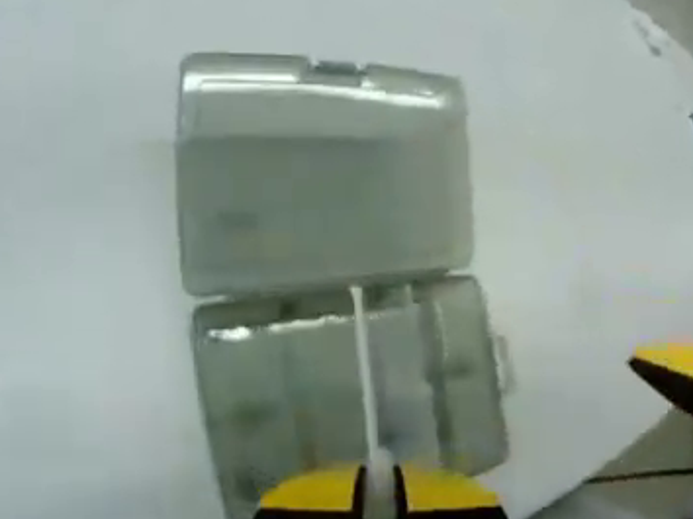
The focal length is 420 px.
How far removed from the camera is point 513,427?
0.277m

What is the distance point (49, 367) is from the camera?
18.2cm

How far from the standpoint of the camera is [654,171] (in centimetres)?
47.2

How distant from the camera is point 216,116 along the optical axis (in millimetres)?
187

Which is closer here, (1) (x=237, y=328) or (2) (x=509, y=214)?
(1) (x=237, y=328)

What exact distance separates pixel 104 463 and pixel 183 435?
0.051 m

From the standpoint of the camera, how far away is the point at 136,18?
9.77 inches

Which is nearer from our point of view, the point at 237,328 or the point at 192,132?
the point at 192,132

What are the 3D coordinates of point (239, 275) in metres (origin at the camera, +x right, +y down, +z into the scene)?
(-0.052, 0.007, 0.198)

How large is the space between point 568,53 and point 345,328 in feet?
1.589

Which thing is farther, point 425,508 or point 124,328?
point 124,328

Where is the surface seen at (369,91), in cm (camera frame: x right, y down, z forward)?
(1.1, -9.3, 21.6)

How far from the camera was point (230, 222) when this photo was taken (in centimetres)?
19.6

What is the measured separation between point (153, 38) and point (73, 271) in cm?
17.5

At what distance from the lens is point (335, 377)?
0.239 metres

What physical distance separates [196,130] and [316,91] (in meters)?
0.065

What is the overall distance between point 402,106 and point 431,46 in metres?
0.170

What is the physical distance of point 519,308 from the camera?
0.304m

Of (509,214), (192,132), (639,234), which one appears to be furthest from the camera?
(639,234)

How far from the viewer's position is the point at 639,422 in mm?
337

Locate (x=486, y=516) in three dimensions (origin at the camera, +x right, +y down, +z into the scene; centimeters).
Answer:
(2.8, 5.3, 7.0)

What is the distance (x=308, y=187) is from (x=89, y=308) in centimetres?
13.9

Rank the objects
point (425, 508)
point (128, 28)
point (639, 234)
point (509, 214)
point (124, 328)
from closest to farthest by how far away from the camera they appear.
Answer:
point (425, 508) → point (124, 328) → point (128, 28) → point (509, 214) → point (639, 234)
